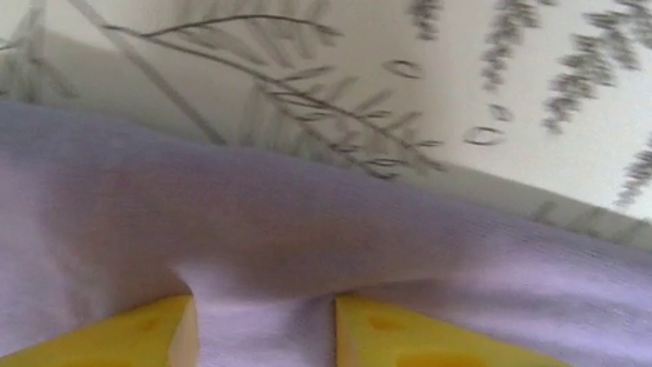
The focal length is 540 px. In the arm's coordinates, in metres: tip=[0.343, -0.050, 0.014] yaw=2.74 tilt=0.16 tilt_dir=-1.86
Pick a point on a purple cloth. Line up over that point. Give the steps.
Purple cloth: pixel (73, 218)
Spot straight below the gripper: (261, 318)
Offset right in the image: about -0.029 m
Offset up in the image: about 0.022 m
Image right, in the arm's axes = (cos(yaw), sin(yaw)) = (cos(2.74), sin(2.74)) = (-0.920, 0.391)
Image up, in the arm's axes = (-sin(yaw), cos(yaw)) = (-0.391, -0.920)
Move = offset right * image right + offset up * image up = -0.029 * (-0.920, 0.391) + 0.022 * (-0.391, -0.920) = (0.018, -0.032) m
Target = tip + move = (0.343, -0.050) + (0.018, -0.032) = (0.361, -0.082) m
Length of the move = sqrt(0.018^2 + (-0.032)^2) = 0.037 m
Lined up already (within 0.02 m)? 0.037 >= 0.02, so no
